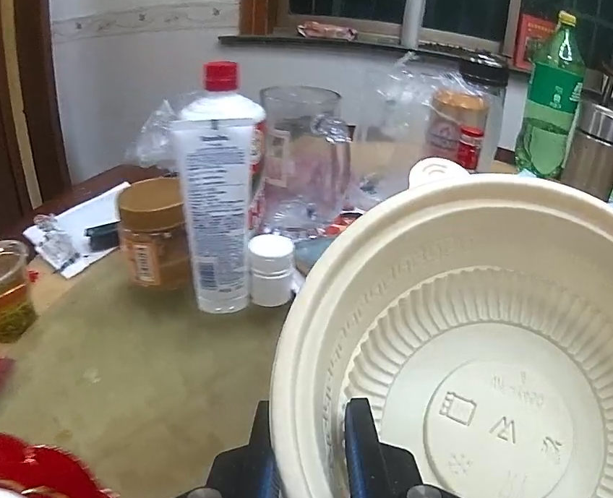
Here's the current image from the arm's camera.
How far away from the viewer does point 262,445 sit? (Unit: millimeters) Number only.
91
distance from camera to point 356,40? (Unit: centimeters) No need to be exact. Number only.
138
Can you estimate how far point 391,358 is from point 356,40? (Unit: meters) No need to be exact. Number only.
1.46
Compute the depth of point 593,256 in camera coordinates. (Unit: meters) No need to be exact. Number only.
0.13
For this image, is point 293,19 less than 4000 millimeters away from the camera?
yes
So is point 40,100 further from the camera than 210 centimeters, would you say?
no
